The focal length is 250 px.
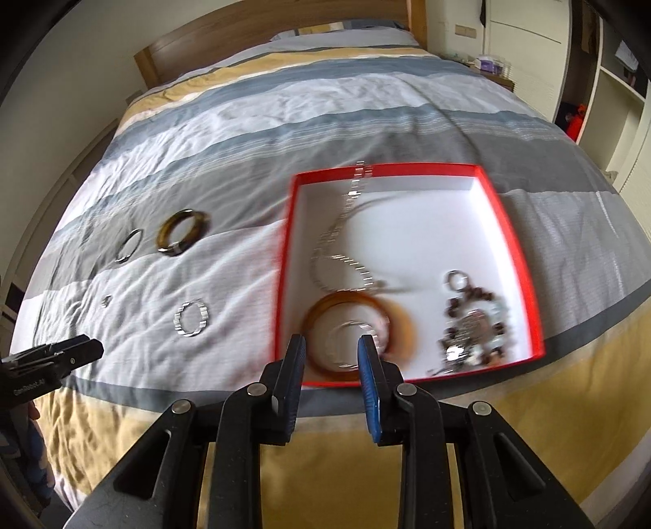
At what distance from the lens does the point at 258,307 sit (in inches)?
8.75

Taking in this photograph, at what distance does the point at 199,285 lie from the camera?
9.64 inches

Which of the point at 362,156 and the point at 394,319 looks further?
the point at 362,156

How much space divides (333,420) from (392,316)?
0.317ft

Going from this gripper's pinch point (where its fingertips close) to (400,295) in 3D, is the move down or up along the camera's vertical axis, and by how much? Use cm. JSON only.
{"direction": "up", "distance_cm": 2.1}

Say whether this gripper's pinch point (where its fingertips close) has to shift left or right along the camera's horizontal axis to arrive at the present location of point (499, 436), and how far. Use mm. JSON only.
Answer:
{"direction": "right", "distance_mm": 48}

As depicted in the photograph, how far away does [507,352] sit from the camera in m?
0.17

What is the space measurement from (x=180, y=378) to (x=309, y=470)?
144 mm

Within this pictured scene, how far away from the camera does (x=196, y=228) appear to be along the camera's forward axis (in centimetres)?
28.4

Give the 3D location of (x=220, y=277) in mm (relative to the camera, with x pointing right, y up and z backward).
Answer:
(-116, 1, -246)

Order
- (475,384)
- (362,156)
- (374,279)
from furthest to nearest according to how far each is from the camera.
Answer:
(362,156), (374,279), (475,384)

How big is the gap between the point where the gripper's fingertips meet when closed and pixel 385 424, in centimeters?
6.6

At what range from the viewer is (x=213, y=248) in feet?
0.88

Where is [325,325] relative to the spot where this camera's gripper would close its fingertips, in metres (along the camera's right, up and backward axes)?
(-0.006, -0.003, -0.079)

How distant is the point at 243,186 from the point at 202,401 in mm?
274

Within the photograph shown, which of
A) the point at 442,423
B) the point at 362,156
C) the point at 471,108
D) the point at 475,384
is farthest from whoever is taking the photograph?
the point at 471,108

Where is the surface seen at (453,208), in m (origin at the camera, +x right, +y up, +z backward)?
(0.133, 0.076, -0.243)

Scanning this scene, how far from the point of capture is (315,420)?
0.556 feet

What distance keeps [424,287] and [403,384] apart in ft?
0.48

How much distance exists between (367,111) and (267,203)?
27.8cm

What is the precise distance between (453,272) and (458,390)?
105 mm

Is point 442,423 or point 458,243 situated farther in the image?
point 458,243

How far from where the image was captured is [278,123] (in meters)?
0.41

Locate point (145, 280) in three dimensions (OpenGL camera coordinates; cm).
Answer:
(-24.1, -0.4, -25.9)

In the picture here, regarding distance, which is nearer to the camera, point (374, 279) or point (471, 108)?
point (374, 279)

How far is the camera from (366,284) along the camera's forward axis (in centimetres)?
21.9

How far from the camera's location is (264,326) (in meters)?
0.21
